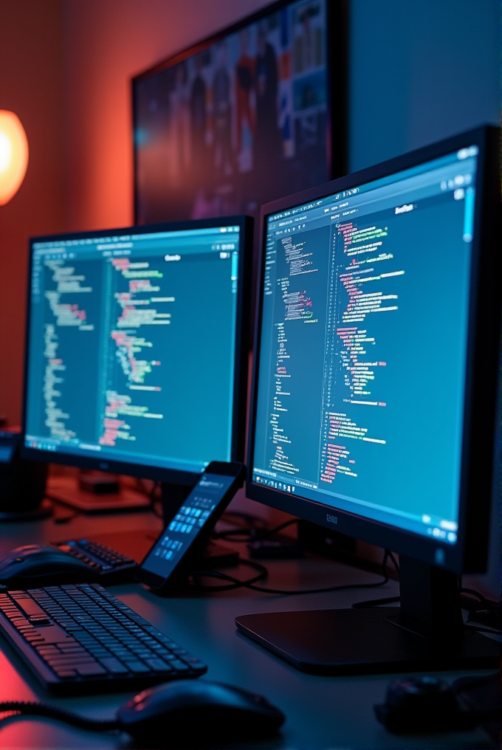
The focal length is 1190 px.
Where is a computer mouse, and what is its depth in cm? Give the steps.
Location: (198, 714)
Opposite edges: (117, 714), (283, 715)
Apparent size = √((283 - 117)² + (715 - 714)²) = 166 px
True size ≈ 12.2 cm
Distance = focal length × true size / apparent size = 1190 × 12.2 / 166 = 87.5 cm
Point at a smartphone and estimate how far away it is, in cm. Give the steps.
Location: (190, 525)
Opposite edges: (150, 587), (235, 461)
Apparent size = √((235 - 150)² + (587 - 461)²) = 152 px
True size ≈ 15.6 cm
Distance = focal length × true size / apparent size = 1190 × 15.6 / 152 = 122.1 cm
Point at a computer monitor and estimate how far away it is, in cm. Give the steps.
Location: (139, 348)
Opposite edges: (105, 470), (173, 225)
Apparent size = √((173 - 105)² + (470 - 225)²) = 254 px
True size ≈ 29.4 cm
Distance = focal length × true size / apparent size = 1190 × 29.4 / 254 = 137.7 cm
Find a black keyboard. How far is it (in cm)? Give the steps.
Location: (100, 560)
Opposite edges: (52, 542), (132, 575)
Apparent size = √((132 - 52)² + (575 - 542)²) = 87 px
True size ≈ 9.3 cm
Distance = focal length × true size / apparent size = 1190 × 9.3 / 87 = 127.2 cm
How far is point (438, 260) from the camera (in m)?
0.951
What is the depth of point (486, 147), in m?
0.911
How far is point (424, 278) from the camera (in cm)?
96.2
